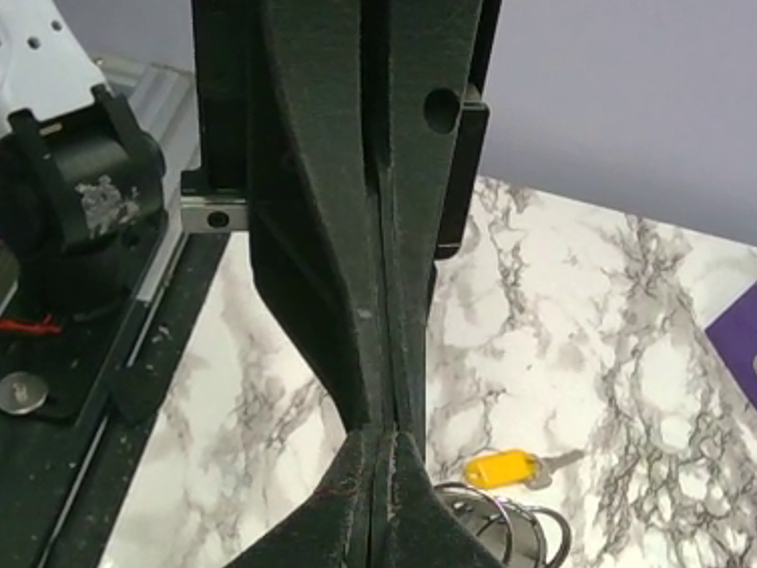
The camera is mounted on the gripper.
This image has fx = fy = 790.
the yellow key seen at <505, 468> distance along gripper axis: 7 inches
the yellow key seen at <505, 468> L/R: right
